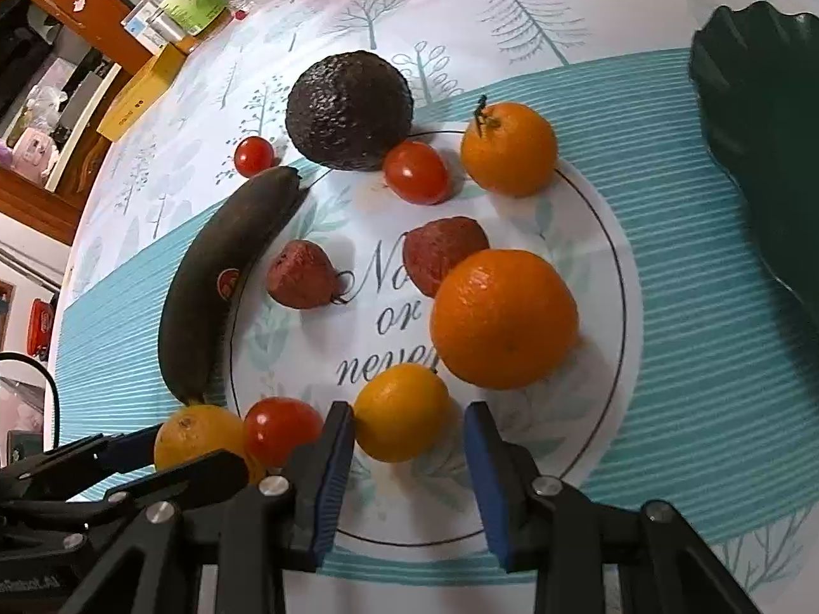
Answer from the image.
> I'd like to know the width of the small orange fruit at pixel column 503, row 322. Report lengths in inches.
1.7 inches wide.
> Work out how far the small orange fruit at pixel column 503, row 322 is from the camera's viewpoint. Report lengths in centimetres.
Somewhere near 10.4 centimetres.
